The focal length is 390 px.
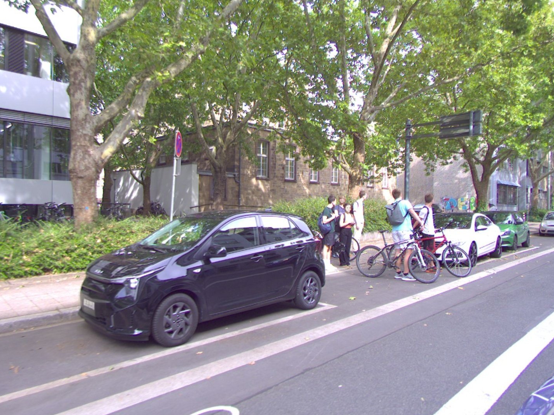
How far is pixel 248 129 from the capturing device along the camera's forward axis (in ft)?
84.2

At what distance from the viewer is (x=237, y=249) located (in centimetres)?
495

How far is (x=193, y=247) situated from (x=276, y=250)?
146 cm

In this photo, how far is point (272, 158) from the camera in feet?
110

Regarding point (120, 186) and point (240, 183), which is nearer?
point (240, 183)

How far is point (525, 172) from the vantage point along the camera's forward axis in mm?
53735

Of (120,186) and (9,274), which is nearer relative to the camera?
(9,274)

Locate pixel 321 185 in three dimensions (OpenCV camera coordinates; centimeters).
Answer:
(432, -206, 3887)

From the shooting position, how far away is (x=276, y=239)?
627cm

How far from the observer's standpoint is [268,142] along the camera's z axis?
33.4 meters

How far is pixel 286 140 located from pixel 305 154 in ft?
8.38

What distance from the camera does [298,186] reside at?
36194 mm

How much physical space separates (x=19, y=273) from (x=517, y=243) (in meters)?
15.4

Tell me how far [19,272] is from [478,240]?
11035mm

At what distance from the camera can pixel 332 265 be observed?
990 centimetres

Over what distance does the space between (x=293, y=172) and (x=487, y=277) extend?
2781cm

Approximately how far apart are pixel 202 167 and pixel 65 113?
15507mm

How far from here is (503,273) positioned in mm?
9419

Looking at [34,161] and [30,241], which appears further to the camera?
[34,161]

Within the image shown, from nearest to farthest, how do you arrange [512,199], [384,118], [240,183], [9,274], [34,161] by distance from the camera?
[9,274]
[34,161]
[384,118]
[240,183]
[512,199]

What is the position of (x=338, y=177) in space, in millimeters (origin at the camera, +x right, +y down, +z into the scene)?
(6346, -3036, 41358)

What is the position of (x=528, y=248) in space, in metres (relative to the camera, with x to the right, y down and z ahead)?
(9.24, 1.44, 15.45)

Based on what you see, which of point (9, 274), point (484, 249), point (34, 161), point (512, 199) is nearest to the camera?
point (9, 274)
